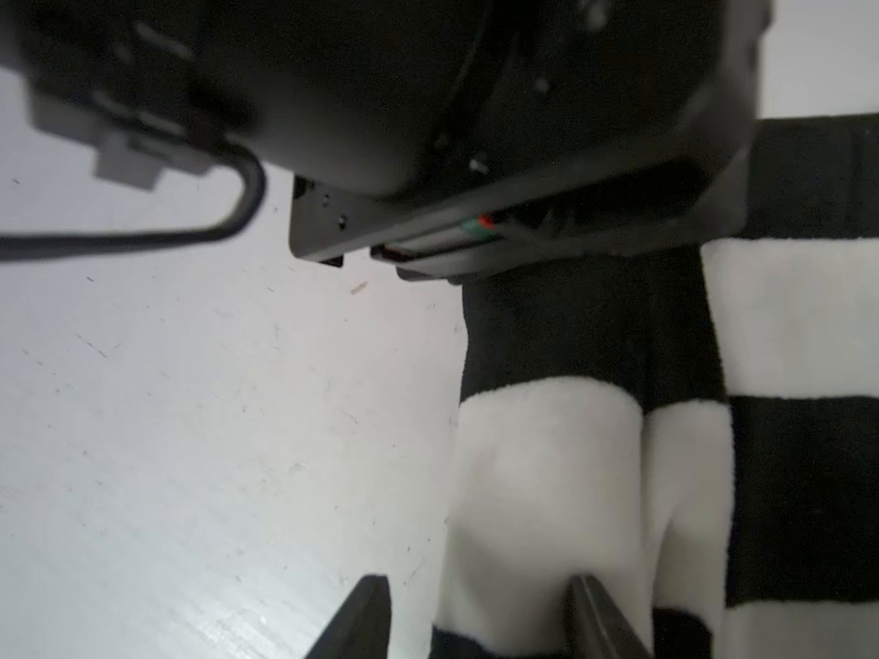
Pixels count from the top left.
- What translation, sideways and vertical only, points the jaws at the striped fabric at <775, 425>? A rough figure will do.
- 102 millimetres right, 1 millimetre up
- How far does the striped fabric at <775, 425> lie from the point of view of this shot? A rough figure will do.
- ~147 millimetres
